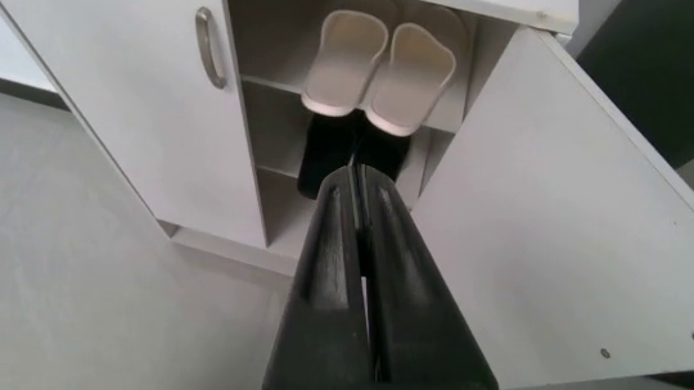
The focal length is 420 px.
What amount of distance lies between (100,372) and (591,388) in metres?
1.245

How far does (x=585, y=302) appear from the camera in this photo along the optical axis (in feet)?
1.325

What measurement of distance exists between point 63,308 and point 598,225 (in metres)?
1.226

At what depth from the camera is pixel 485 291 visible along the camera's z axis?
58.5 centimetres

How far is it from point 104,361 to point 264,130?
0.742m

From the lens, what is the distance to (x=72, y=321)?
1051 millimetres

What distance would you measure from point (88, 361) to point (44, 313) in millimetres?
183

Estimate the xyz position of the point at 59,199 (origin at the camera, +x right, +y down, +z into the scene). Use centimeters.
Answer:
(-82.5, 1.3, 115.2)

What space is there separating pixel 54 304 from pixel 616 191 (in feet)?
4.154

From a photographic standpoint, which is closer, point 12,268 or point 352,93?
point 352,93

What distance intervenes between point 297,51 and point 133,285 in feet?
2.752

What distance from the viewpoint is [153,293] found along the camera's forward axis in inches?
43.08

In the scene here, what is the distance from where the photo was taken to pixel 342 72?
571 mm

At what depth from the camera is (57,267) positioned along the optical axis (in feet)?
3.599

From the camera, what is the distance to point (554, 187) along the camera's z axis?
1.279 feet

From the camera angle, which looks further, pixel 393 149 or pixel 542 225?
pixel 393 149

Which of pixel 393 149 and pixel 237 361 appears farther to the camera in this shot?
pixel 237 361

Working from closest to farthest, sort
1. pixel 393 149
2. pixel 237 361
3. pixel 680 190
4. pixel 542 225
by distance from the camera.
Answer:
pixel 680 190, pixel 542 225, pixel 393 149, pixel 237 361

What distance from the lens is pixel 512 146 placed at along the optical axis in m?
0.433

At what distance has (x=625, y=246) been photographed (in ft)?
1.098

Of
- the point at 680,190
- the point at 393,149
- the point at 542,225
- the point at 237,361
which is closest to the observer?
the point at 680,190

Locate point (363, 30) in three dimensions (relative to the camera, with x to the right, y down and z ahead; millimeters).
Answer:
(21, -234, 599)

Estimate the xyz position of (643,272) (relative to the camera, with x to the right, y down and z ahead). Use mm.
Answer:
(225, 59, 326)
